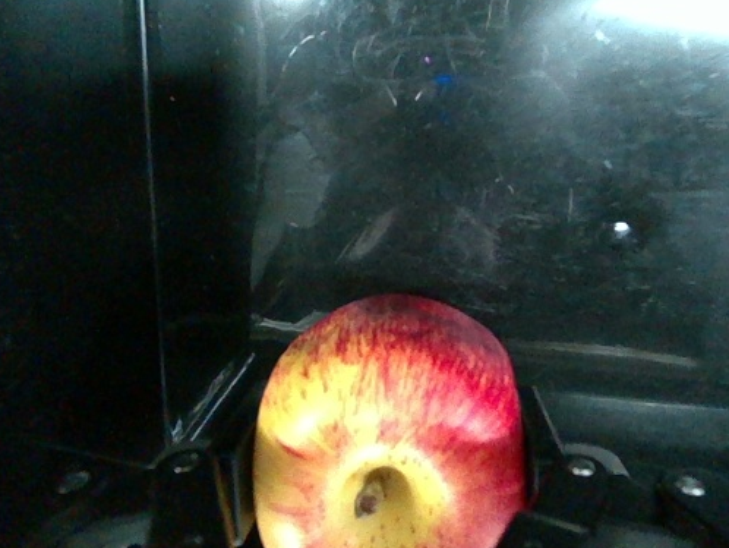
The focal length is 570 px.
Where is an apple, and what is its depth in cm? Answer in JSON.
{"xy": [390, 449], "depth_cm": 12.0}
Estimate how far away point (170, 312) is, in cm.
19.2
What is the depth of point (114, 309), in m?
0.169
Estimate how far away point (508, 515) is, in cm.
12.3
